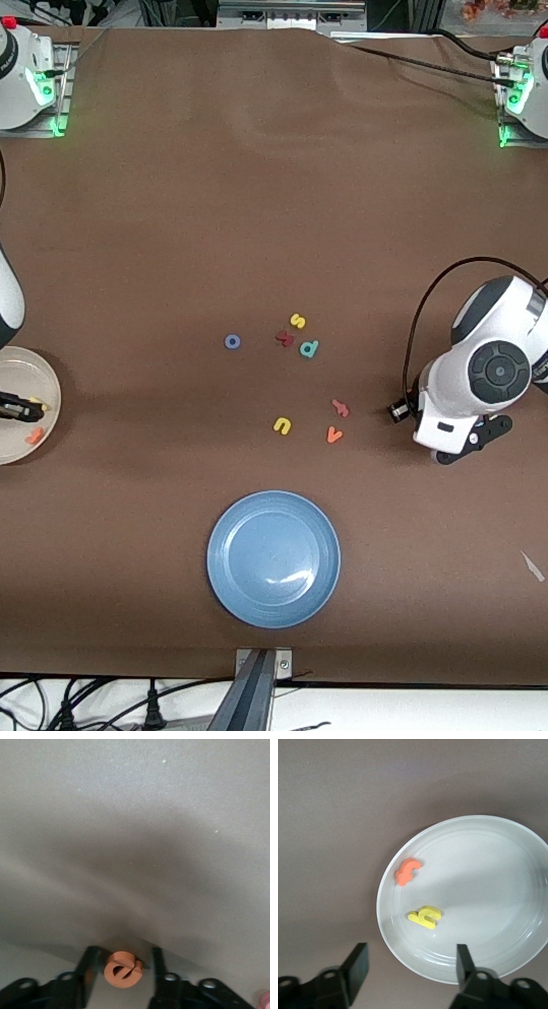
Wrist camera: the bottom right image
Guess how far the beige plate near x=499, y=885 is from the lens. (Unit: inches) I'd estimate 9.2 in.
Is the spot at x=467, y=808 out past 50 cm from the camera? No.
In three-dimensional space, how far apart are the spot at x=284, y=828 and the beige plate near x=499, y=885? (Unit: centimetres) Estimated: 23.5 cm.
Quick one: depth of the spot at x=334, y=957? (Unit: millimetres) Its depth is about 282 mm.
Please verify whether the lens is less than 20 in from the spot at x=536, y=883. Yes.
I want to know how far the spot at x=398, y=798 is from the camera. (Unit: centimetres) It's roughly 21.6 cm from the lens.
